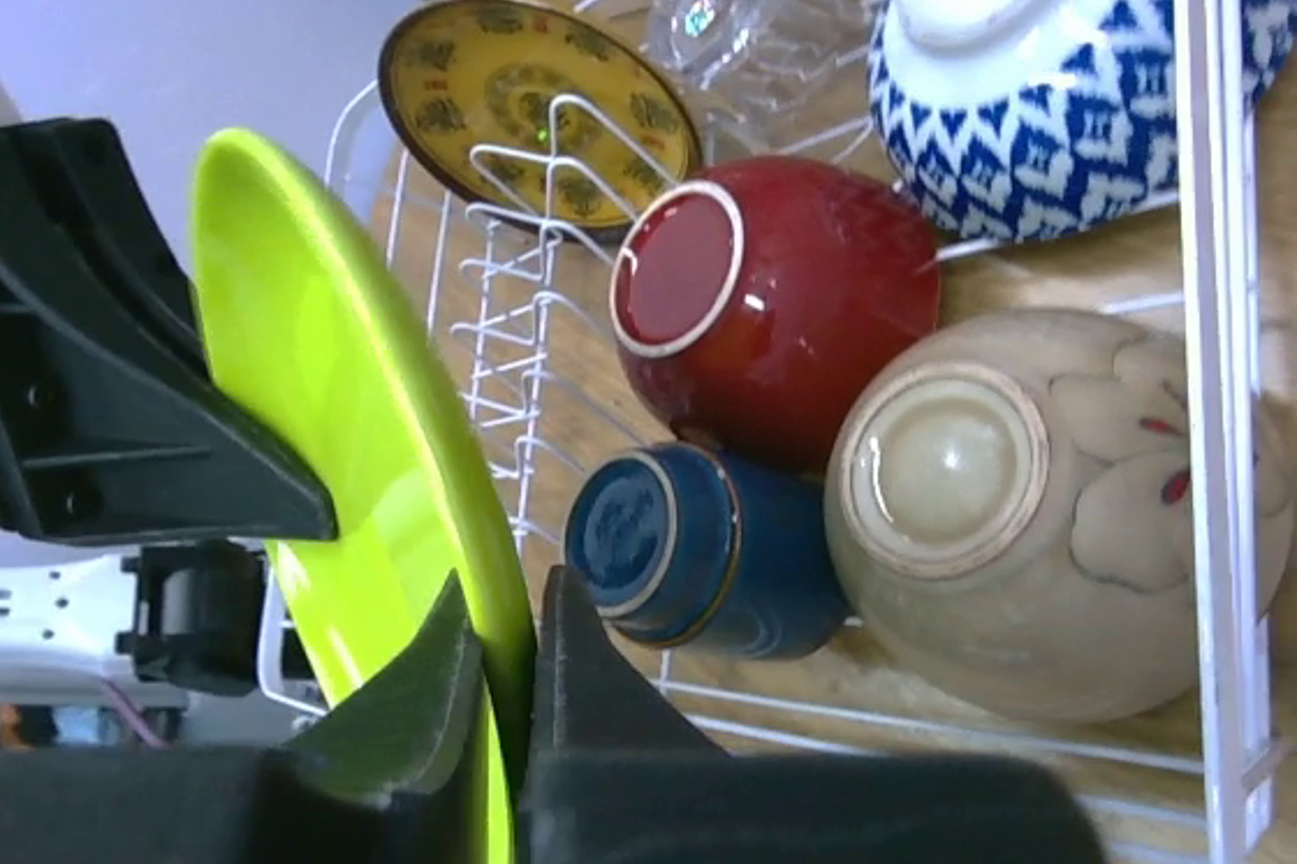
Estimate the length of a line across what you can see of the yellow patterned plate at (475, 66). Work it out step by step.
Actual size ≈ 14.2 cm
Edges: (381, 79), (696, 132)
Size in pixels = √((696 − 381)² + (132 − 79)²) = 319 px
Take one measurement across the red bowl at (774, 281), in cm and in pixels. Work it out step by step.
Actual size ≈ 10.2 cm
Edges: (669, 425), (861, 176)
Size in pixels = √((861 − 669)² + (425 − 176)²) = 314 px
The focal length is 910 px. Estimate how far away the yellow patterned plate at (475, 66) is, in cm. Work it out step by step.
Distance = focal length × actual size ÷ size in pixels = 910 × 14.2 ÷ 319 = 40.5 cm
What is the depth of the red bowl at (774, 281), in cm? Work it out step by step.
Distance = focal length × actual size ÷ size in pixels = 910 × 10.2 ÷ 314 = 29.6 cm
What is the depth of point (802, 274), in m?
0.273
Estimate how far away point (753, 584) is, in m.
0.264
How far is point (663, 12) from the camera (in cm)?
31.4
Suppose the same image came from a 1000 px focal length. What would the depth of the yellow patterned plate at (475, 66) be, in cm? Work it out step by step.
Distance = focal length × actual size ÷ size in pixels = 1000 × 14.2 ÷ 319 = 44.5 cm
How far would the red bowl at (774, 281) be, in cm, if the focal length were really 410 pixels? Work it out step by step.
Distance = focal length × actual size ÷ size in pixels = 410 × 10.2 ÷ 314 = 13.3 cm
